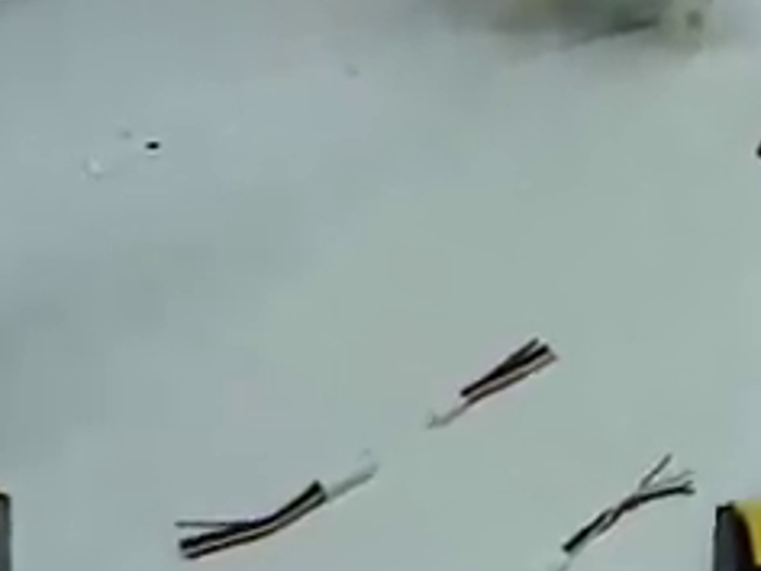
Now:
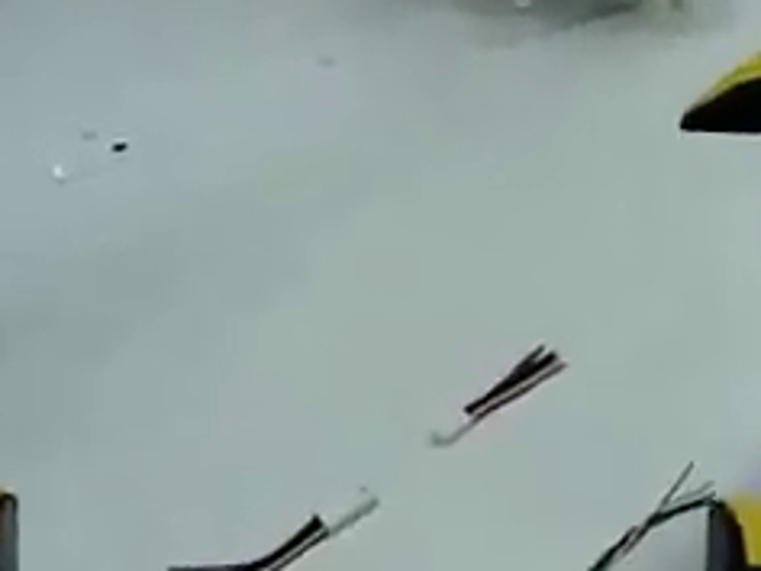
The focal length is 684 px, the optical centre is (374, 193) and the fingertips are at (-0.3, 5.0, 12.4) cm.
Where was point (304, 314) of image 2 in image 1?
[317, 303]
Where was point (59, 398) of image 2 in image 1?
[80, 376]
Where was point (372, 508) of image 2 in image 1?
[370, 475]
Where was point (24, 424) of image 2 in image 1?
[44, 399]
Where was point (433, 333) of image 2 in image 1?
[435, 322]
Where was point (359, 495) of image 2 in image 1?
[361, 460]
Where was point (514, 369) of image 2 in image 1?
[508, 358]
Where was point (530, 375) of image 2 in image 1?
[523, 365]
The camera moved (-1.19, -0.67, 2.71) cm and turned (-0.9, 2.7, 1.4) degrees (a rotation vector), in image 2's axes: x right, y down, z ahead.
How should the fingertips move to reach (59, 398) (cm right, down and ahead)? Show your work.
Match in image 1: (80, 376)
Lens distortion: too large to triangulate
Depth by eye ≈ 28.9 cm
Right of the camera ≈ -14.9 cm
Down from the camera ≈ 9.7 cm
Offset = (right, down, depth) − fingertips = (-14.9, 9.7, 28.9) − (-0.3, 5.0, 12.4) = (-14.6, 4.7, 16.5) cm
Is that point where the fingertips would close? no
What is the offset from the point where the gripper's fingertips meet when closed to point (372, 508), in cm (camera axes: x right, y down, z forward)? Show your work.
Match in image 1: (370, 475)
Lens distortion: too large to triangulate
Depth by eye ≈ 25.2 cm
Right of the camera ≈ -0.1 cm
Down from the camera ≈ 12.5 cm
Offset = (right, down, depth) − fingertips = (-0.1, 12.5, 25.2) − (-0.3, 5.0, 12.4) = (0.2, 7.5, 12.8) cm
Is that point where the fingertips would close? no
